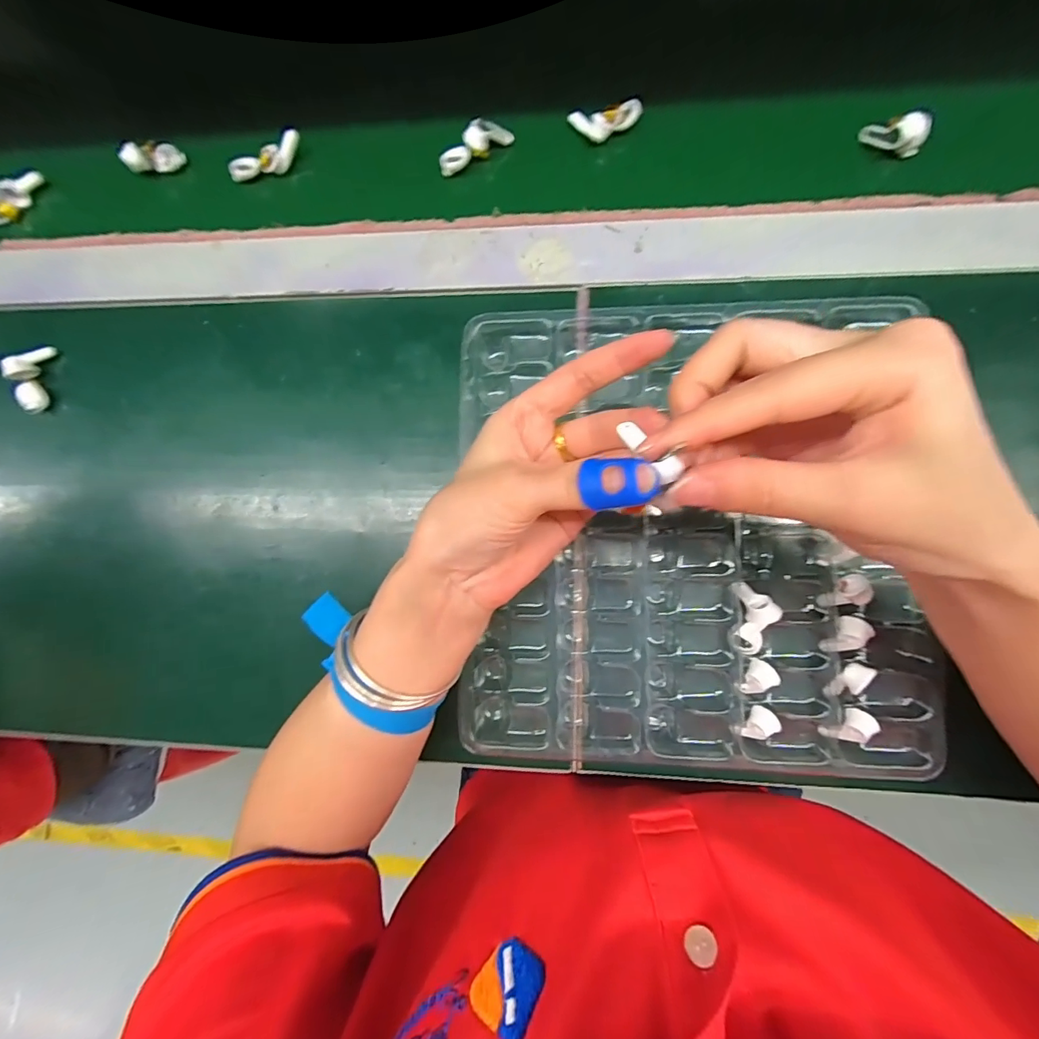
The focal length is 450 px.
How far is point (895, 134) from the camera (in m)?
0.268
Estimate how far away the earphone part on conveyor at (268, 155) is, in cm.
31.7
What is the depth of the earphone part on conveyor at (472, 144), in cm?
30.0
